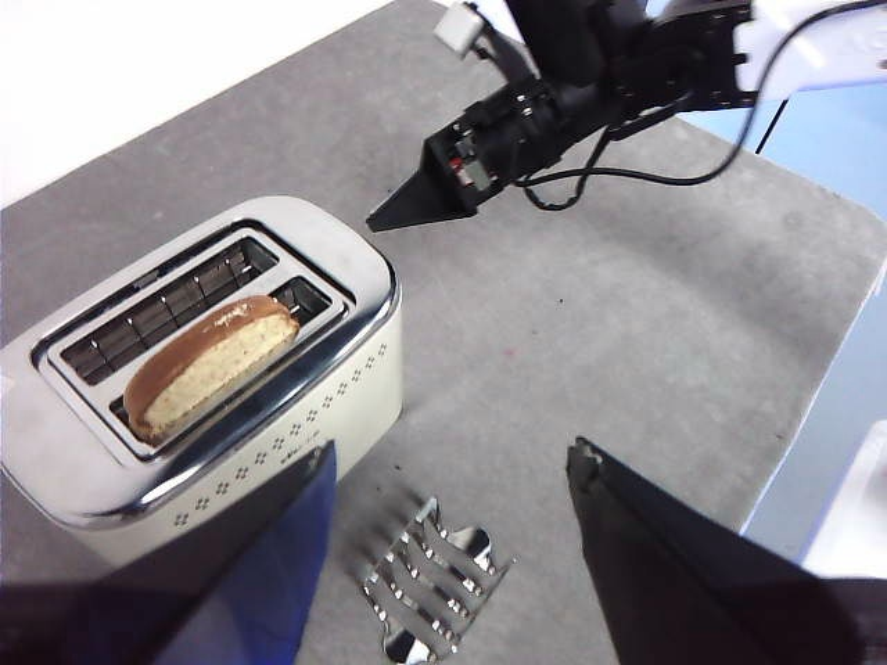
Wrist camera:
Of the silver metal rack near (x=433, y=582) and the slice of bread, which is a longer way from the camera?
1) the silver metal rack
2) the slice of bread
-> 1
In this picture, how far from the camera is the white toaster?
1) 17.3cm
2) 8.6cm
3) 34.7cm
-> 3
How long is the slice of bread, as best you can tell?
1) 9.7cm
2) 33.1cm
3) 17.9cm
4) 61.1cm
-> 1
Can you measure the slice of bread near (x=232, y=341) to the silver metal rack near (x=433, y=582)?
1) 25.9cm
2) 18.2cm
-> 1
